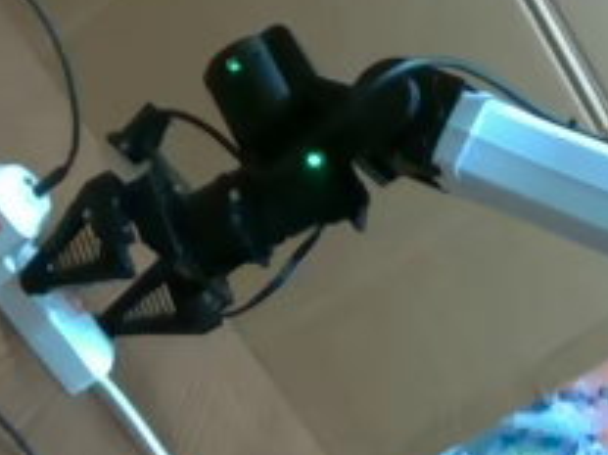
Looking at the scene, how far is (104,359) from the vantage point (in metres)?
0.641

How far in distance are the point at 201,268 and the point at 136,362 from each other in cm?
18.1

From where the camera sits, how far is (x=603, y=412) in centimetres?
105.5

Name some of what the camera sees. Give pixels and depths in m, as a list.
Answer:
- socket (10, 259): 0.608 m

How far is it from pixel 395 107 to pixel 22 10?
578 mm

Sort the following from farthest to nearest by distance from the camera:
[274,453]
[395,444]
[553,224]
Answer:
[395,444], [274,453], [553,224]

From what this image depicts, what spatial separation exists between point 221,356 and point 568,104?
42.5cm

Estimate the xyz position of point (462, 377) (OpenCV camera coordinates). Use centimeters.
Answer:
(17.3, 16.5, 103.3)

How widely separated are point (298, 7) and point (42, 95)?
0.856ft

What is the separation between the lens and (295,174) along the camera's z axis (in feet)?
1.945

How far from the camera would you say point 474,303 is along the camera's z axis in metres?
1.013

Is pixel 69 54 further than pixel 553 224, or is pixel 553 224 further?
pixel 69 54

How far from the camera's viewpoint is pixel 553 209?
1.822 ft

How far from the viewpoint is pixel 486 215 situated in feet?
3.249

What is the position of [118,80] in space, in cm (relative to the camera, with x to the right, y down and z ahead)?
(-18.7, -14.5, 98.9)

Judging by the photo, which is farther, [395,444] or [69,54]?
[395,444]

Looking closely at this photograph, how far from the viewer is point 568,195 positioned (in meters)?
0.548

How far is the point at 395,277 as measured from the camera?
3.323 ft
